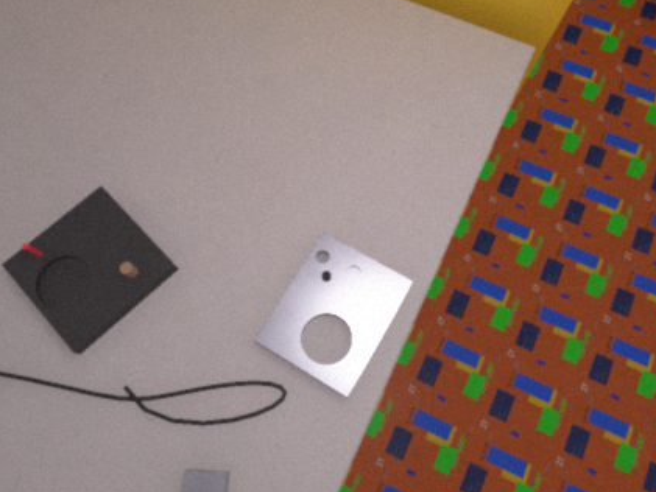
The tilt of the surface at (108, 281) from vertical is 90°.
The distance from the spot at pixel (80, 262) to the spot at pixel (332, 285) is 236 mm.
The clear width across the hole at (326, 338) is 46 mm.
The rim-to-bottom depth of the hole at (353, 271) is 4 mm.
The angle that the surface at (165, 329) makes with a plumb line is 90°.
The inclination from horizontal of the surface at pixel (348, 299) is 0°.
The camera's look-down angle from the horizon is 70°.
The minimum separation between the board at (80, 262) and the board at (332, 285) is 99 mm.
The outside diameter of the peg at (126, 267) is 11 mm.
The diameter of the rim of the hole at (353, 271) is 13 mm.
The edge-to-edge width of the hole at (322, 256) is 13 mm.
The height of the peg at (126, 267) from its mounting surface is 13 mm.
